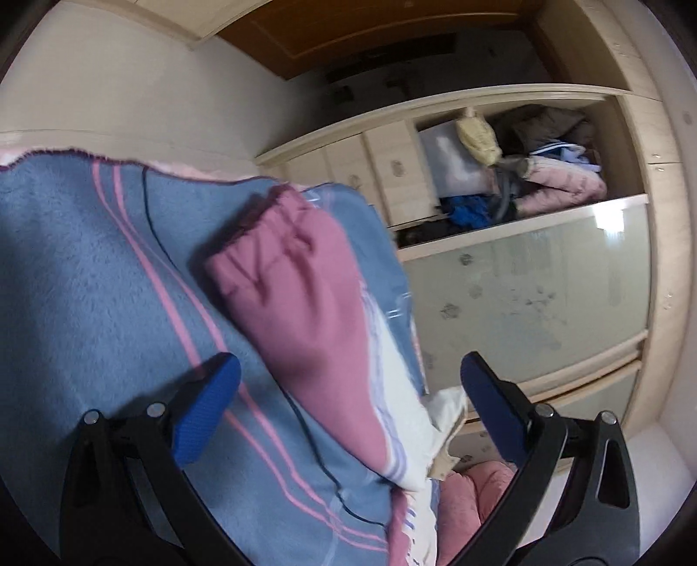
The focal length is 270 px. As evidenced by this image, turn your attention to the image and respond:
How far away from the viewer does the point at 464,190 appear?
963mm

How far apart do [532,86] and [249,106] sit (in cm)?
134.9

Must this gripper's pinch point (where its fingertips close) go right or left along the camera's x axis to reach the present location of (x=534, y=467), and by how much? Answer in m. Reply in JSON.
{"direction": "right", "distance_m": 0.046}

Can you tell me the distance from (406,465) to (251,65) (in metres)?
1.888

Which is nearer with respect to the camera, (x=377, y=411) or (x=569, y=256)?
(x=377, y=411)

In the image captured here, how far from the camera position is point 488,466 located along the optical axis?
3.467ft

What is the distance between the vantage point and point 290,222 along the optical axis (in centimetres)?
13.8

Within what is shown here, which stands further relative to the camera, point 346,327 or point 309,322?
point 346,327

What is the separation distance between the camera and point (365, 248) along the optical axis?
1.281 ft

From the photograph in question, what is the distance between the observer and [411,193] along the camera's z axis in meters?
1.008

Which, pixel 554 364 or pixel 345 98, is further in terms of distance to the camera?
pixel 345 98

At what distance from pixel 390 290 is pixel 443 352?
73.9 centimetres

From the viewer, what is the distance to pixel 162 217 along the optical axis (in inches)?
4.08

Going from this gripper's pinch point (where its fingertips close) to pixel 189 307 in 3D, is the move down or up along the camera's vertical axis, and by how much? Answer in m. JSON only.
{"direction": "up", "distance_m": 0.024}

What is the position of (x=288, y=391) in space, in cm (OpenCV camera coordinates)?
(-3.0, 5.7, 12.5)

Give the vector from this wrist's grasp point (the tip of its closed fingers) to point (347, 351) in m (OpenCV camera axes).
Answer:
(0.000, 0.009, 0.025)

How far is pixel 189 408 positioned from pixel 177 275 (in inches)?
2.22

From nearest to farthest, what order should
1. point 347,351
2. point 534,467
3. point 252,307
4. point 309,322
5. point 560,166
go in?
point 534,467
point 252,307
point 309,322
point 347,351
point 560,166

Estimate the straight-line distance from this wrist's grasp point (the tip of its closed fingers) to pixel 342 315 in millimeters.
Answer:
28

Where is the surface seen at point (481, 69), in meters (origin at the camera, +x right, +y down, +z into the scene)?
(1.464, -2.292, 1.981)

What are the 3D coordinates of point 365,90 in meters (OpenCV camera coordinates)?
(0.194, -2.050, 2.395)

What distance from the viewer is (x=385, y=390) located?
0.231 meters

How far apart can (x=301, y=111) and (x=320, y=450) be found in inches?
82.74

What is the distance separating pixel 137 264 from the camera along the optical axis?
7.1 centimetres

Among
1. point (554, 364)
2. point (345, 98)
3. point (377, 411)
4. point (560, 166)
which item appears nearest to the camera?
point (377, 411)

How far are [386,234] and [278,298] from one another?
49.7 cm

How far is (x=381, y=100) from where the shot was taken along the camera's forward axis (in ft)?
7.819
